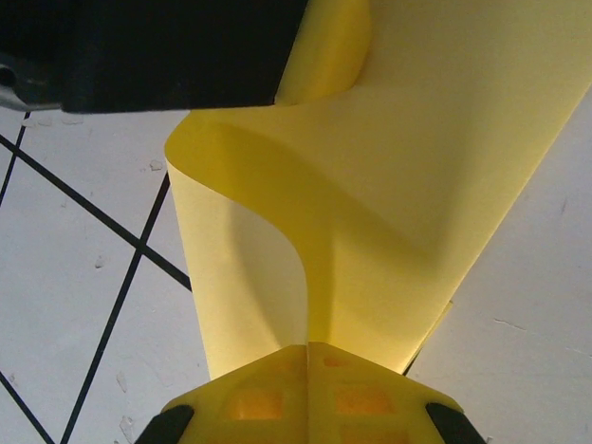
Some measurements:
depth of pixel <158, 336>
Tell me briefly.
Estimated at 13.6 centimetres.
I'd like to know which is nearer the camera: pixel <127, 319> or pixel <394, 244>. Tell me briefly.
Pixel <394, 244> is closer.
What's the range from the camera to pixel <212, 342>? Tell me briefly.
Looks like 12.0 centimetres.
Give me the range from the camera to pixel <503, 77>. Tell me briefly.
9.0 centimetres, roughly.
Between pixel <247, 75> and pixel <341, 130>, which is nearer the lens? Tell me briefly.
The closer one is pixel <247, 75>.
